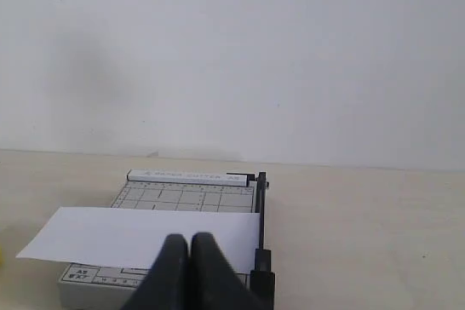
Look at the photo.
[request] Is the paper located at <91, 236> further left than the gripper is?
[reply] yes
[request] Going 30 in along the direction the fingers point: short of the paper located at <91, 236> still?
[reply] no
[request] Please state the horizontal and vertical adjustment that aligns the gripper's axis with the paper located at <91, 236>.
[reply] left: 4.1 in, down: 6.9 in
